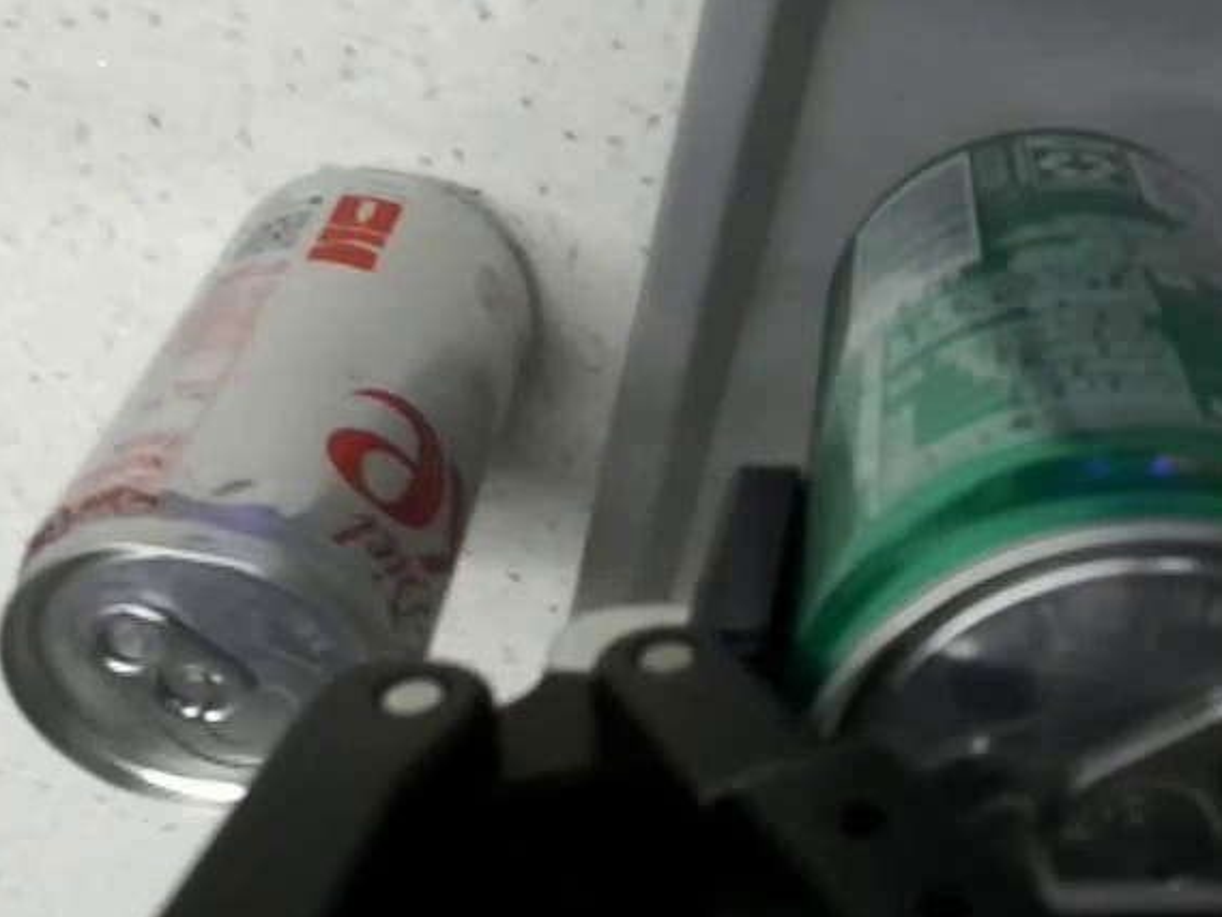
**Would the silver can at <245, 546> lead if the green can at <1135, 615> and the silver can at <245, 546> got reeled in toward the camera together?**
no

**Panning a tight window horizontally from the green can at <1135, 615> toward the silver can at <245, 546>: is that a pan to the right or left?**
left

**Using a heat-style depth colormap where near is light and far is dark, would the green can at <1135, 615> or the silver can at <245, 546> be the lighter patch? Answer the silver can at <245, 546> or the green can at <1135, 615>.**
the green can

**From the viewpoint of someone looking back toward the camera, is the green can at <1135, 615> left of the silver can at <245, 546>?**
yes

